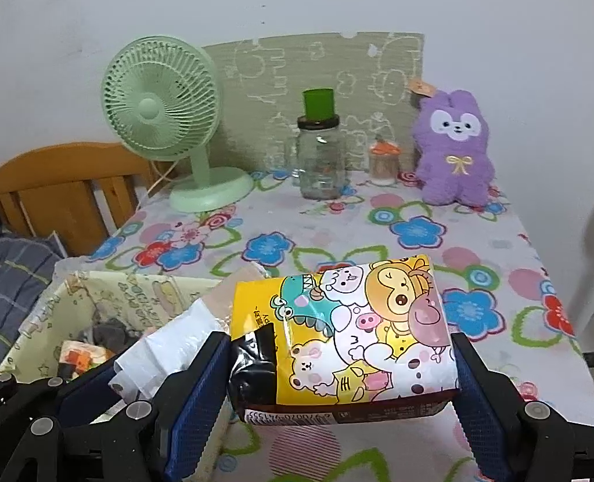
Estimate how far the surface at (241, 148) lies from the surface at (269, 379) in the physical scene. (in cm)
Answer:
71.5 centimetres
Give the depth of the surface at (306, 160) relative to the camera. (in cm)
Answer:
59.1 centimetres
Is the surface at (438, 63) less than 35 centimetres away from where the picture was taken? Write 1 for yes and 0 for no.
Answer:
0
